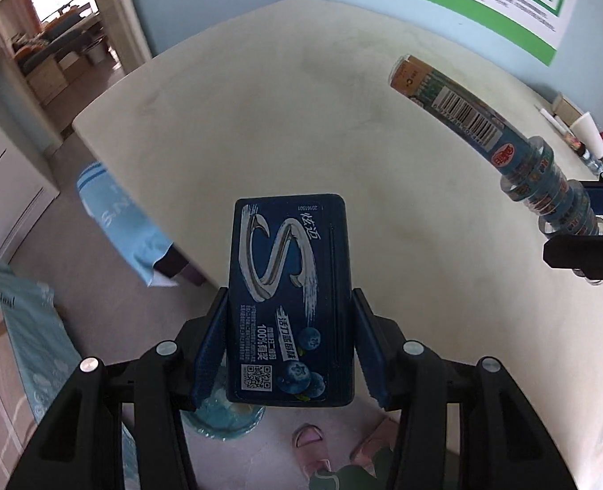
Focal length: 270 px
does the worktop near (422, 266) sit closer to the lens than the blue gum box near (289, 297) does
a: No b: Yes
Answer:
a
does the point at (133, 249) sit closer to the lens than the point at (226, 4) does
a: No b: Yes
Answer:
b
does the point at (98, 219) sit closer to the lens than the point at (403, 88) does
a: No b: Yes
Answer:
a
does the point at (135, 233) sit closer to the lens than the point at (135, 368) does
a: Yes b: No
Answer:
b
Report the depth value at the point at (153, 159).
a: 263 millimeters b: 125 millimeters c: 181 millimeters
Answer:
a
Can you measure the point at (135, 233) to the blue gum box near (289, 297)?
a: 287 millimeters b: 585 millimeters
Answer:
b
